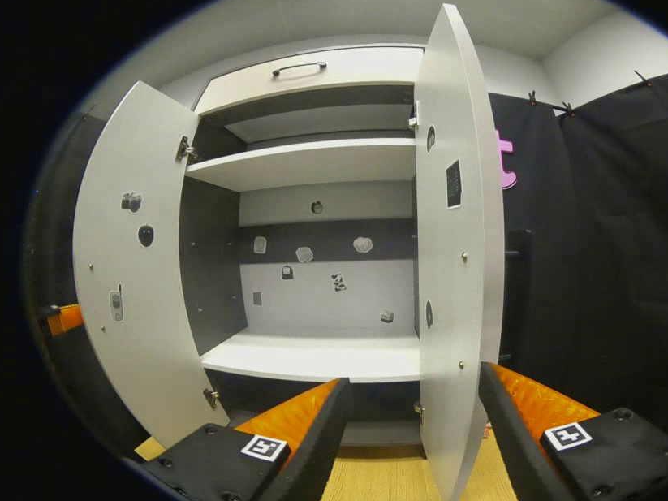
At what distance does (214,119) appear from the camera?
30.9cm

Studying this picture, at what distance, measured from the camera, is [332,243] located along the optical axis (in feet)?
1.32

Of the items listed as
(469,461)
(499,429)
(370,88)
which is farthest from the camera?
(370,88)

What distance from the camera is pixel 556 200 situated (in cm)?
39.9

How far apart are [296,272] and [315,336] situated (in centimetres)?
11.6

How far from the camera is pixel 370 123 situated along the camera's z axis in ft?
1.22

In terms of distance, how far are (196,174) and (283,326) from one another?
0.29 m

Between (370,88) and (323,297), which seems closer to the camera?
(370,88)

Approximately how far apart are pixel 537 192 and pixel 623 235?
0.23m

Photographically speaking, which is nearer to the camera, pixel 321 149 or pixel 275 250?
pixel 321 149

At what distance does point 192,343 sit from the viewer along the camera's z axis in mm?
298

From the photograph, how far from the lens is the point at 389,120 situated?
353 mm

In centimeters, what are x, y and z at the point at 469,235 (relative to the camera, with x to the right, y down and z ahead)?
(5.4, -0.7, 9.3)

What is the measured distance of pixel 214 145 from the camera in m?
0.34

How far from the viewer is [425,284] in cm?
18.9

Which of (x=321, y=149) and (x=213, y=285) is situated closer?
(x=321, y=149)

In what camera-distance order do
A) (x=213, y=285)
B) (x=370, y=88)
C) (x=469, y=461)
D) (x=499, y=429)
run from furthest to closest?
(x=213, y=285), (x=370, y=88), (x=469, y=461), (x=499, y=429)

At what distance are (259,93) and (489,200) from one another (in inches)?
12.83

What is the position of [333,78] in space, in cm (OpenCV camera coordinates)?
(-2.0, -23.1, 24.8)

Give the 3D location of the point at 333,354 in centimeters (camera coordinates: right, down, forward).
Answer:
(-0.7, 14.4, 29.9)

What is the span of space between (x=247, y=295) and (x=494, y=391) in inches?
16.05

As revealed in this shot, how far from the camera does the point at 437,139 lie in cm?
13.8

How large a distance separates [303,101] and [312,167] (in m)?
0.11
